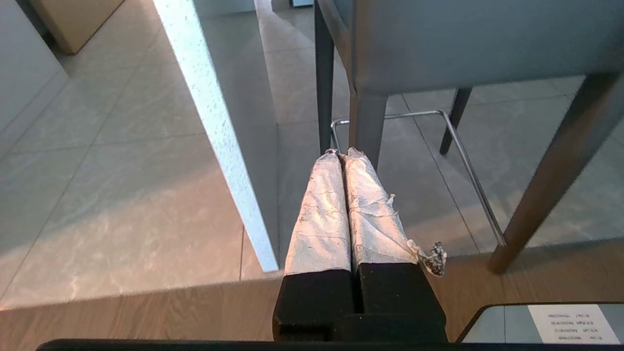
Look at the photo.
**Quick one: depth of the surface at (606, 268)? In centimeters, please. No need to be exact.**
That's 76 centimeters.

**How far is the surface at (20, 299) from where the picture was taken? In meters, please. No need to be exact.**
The camera is 0.80 meters from the surface at (20, 299).

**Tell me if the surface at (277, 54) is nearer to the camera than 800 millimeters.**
No

